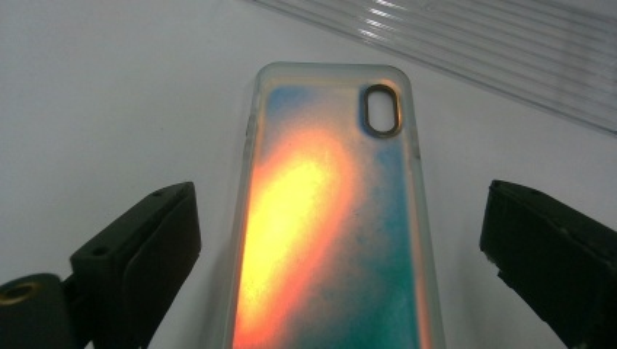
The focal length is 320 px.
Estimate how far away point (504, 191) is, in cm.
8.2
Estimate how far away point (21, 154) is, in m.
0.136
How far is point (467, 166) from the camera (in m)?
0.143
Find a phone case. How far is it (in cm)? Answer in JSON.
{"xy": [335, 288], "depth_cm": 11.7}
